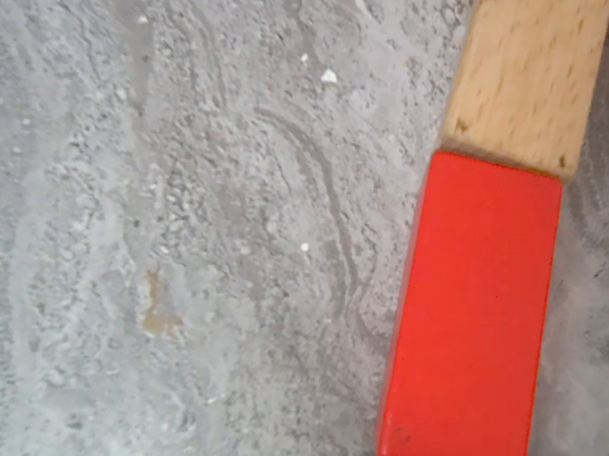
Of the pair the spot at pixel (567, 23) and the spot at pixel (306, 35), the one farther out is the spot at pixel (306, 35).
Seen from the camera, of the spot at pixel (103, 27) and the spot at pixel (545, 30) the further one is the spot at pixel (103, 27).
The distance from the camera to the spot at pixel (502, 295) is 100mm.
In camera coordinates, the spot at pixel (193, 194) has a depth of 141mm.
The distance from the camera to the spot at pixel (535, 290) is 99mm.
